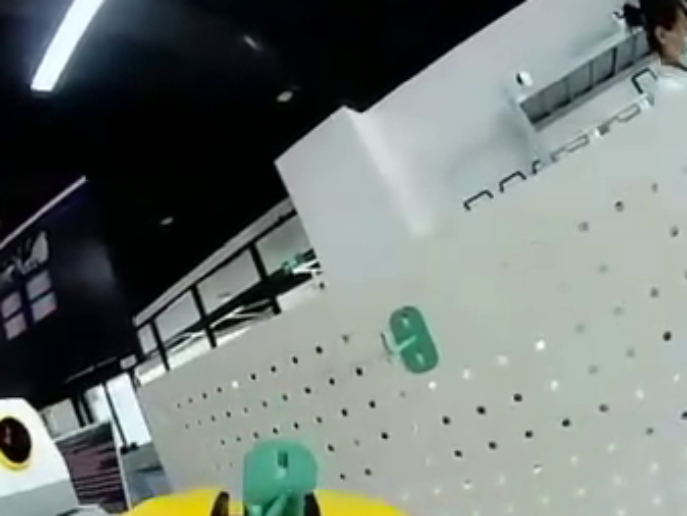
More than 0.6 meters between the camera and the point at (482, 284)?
Nope
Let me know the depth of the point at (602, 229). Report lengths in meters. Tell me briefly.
Seen from the camera, the point at (602, 229) lies at a depth of 0.22 meters.
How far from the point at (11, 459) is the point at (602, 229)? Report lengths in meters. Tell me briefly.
The distance from the point at (602, 229) to the point at (11, 459) is 0.32 meters.
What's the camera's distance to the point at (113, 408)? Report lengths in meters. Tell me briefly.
The point at (113, 408) is at a depth of 5.22 meters.
